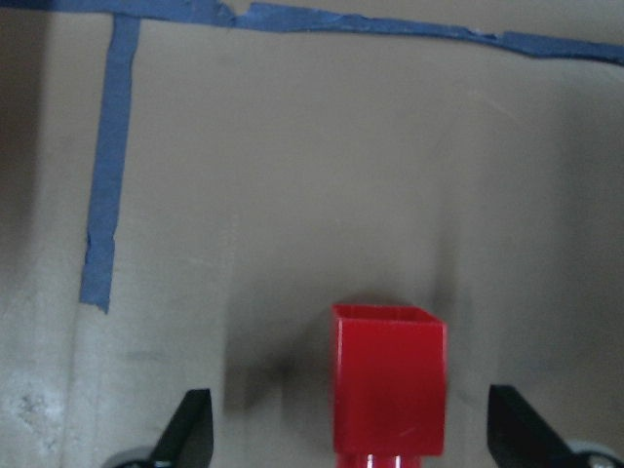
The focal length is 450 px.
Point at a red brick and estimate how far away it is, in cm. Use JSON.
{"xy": [391, 389], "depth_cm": 12.7}
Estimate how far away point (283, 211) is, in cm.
16.0
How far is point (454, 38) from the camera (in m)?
0.164
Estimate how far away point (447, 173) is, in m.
0.163
